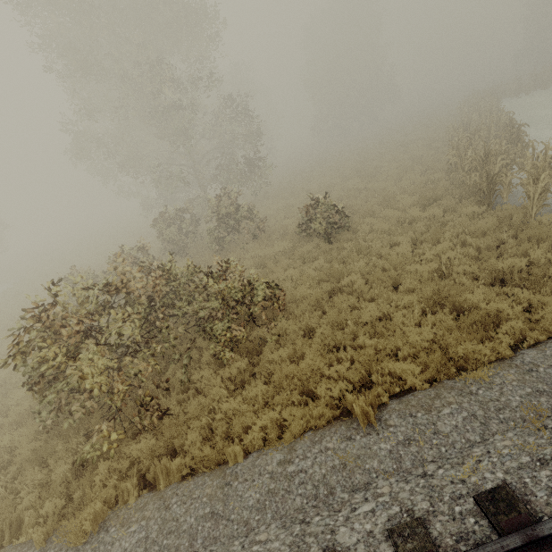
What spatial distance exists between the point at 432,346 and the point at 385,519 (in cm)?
344

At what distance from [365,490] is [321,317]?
4.50 m

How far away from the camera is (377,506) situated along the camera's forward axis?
346 centimetres

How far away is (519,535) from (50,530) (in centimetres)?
653

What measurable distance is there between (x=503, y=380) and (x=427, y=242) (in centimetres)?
575

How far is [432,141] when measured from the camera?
21.6 meters

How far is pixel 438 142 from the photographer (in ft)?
70.0

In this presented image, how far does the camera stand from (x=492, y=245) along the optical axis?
313 inches

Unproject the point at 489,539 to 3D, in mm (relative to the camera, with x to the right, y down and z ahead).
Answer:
(2178, 2698, 2914)

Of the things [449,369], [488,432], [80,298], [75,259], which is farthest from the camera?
[75,259]

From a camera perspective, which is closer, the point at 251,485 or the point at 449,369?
the point at 251,485

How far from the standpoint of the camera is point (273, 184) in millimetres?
27470

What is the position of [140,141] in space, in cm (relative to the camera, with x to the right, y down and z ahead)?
(-1148, -1141, 2430)

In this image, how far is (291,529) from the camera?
357 centimetres

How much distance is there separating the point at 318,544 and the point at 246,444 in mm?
2050

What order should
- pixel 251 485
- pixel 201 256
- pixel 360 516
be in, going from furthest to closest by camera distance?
pixel 201 256
pixel 251 485
pixel 360 516

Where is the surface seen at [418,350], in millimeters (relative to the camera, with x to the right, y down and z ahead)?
(2828, 1481, 5662)

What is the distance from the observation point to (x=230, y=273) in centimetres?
705

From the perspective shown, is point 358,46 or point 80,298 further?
point 358,46

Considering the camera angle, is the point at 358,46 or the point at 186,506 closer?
the point at 186,506

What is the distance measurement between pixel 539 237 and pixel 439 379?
17.0ft
